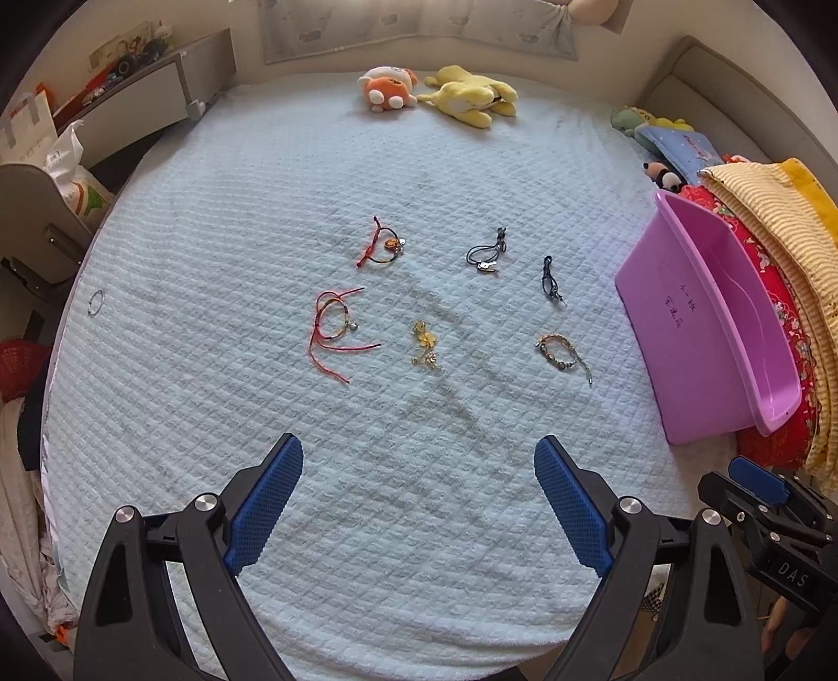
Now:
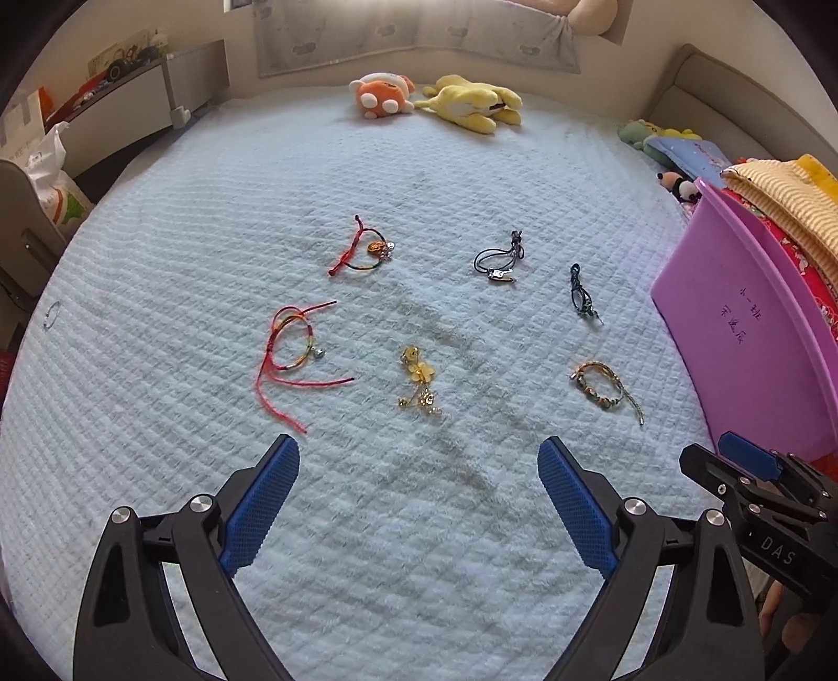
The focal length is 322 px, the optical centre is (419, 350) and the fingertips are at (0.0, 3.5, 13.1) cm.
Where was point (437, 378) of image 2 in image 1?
[438, 344]
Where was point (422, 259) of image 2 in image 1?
[427, 253]
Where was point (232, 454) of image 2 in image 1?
[294, 401]
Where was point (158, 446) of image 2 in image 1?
[230, 401]
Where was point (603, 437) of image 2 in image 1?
[557, 389]
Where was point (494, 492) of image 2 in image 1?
[477, 422]
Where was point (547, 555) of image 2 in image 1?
[514, 470]
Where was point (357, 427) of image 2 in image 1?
[384, 377]
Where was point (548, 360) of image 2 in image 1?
[519, 332]
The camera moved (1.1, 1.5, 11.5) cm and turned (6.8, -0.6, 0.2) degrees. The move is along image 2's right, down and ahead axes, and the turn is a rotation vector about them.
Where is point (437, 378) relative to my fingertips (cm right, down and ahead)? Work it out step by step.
Match in image 1: (438, 344)
Lens distortion: small
With the camera's turn undone = (438, 344) rotated by (-6.8, 0.6, -0.2) degrees = (442, 382)
Shift in x = 442 − 437 = 5 px, too small to triangulate
Estimated depth ≈ 26.3 cm
Right of the camera = (x − centre x) × depth ÷ focal length = (437 − 419) × 26.3 ÷ 322 = 1.5 cm
Down from the camera = (y − centre y) × depth ÷ focal length = (378 − 350) × 26.3 ÷ 322 = 2.3 cm
Offset = (right, down, depth) − fingertips = (1.5, 2.3, 26.3) − (0.0, 3.5, 13.1) = (1.5, -1.2, 13.2) cm
Would closing now pinch that exact spot? no
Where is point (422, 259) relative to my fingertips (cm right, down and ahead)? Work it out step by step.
Match in image 1: (427, 253)
Lens distortion: small
With the camera's turn undone = (427, 253) rotated by (-6.8, 0.6, -0.2) degrees = (430, 293)
Shift in y = 293 − 259 = 34 px
Pixels from centre = 293 − 350 = -57 px
Depth = (focal length × move down − pixels from centre × move ahead) ÷ shift = (322 × 1.5 − (-57) × 11.5) ÷ 34 = (483 − (-655.5)) ÷ 34 = 1138.5 ÷ 34 = 33.5 cm
Right of the camera ≈ 0.3 cm
Down from the camera ≈ -9.8 cm
Offset = (right, down, depth) − fingertips = (0.3, -9.8, 33.5) − (0.0, 3.5, 13.1) = (0.3, -13.3, 20.4) cm
Would closing now pinch that exact spot? no
